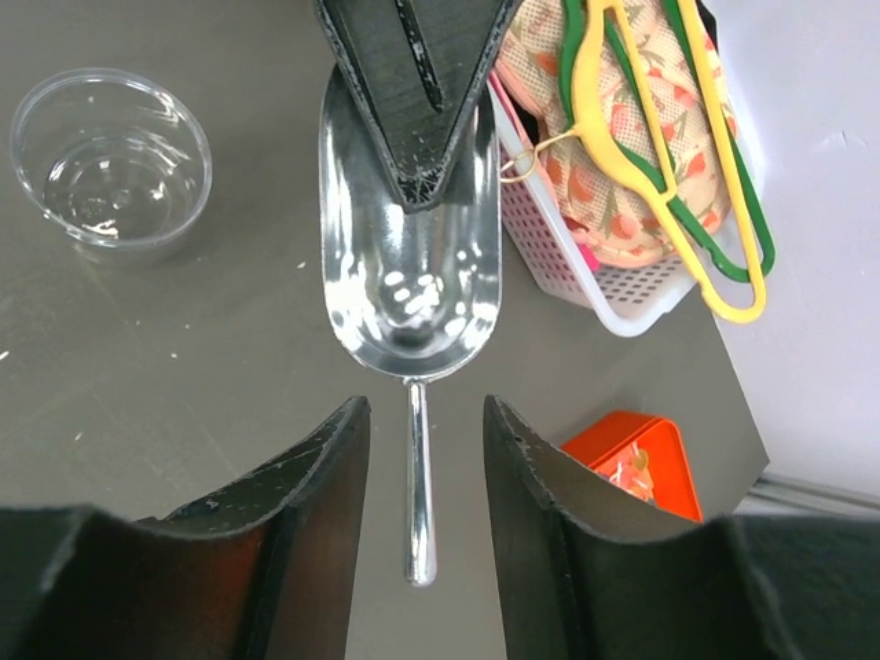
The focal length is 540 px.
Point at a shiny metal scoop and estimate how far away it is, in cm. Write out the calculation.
Position in the image: (410, 281)
Edge pixels: (334, 329), (493, 324)
Size in pixels = √((493 − 334)² + (329 − 324)²) = 159 px
True size ≈ 5.2 cm
Depth = focal length × true size / size in pixels = 540 × 5.2 / 159 = 17.7 cm
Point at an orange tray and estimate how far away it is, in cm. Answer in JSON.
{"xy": [597, 446], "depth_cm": 49.8}
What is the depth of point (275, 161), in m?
0.388
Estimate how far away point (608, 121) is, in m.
0.407
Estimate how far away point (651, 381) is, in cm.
58.8
